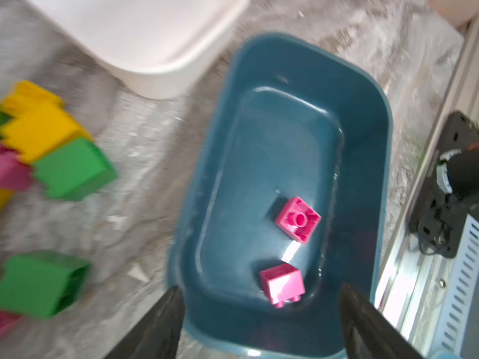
If I flick the small yellow square plastic brick at 46,128 sideways toward whichever left-or-right border of the image is farthest, does it go left or right? Answer: Right
If this picture were rotated 90 degrees clockwise, which of the small yellow square plastic brick at 46,128 or the pink lego at 297,219 would be further left? Answer: The pink lego
Suppose the picture is drawn on a screen starting at its bottom row. Which shows up first, the pink lego at 297,219 or the small yellow square plastic brick at 46,128? Answer: The pink lego
Should a gripper that must stay clear of the small yellow square plastic brick at 46,128 avoid moving right from the pink lego at 297,219, as seen by the camera? Answer: No
